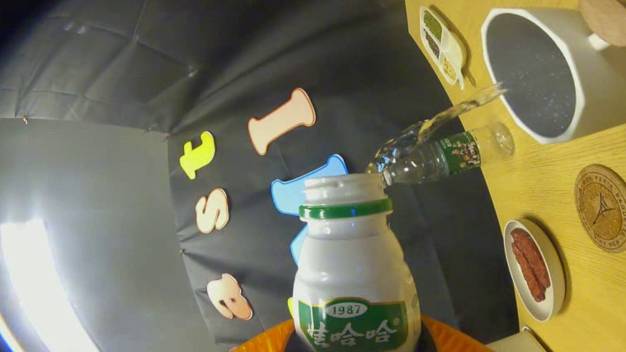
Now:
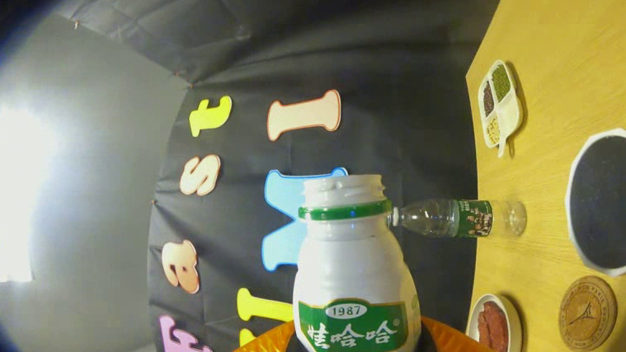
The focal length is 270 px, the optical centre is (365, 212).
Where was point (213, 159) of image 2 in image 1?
[217, 193]
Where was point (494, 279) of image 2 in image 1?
[511, 205]
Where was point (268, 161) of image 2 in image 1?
[267, 175]
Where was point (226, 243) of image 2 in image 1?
[260, 263]
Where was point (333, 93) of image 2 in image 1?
[299, 91]
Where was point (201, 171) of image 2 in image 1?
[212, 207]
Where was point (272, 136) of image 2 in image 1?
[261, 151]
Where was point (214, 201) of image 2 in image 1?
[233, 229]
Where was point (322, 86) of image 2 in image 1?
[286, 88]
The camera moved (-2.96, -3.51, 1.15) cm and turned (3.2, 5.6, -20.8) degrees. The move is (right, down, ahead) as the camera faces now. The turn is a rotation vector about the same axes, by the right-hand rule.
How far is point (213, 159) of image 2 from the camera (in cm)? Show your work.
Match in image 1: (217, 193)
Lens distortion: too large to triangulate
Depth ≈ 91.1 cm
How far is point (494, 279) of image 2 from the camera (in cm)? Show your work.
Match in image 1: (511, 205)
Lens distortion: too large to triangulate
Depth ≈ 41.1 cm
